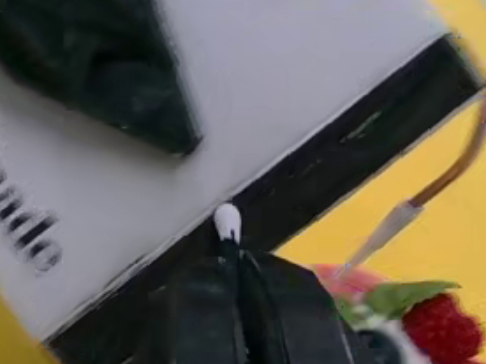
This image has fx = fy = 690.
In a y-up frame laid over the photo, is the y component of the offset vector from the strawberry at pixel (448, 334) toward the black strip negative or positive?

positive

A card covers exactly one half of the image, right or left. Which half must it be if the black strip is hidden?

right

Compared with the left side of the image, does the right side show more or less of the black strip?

more

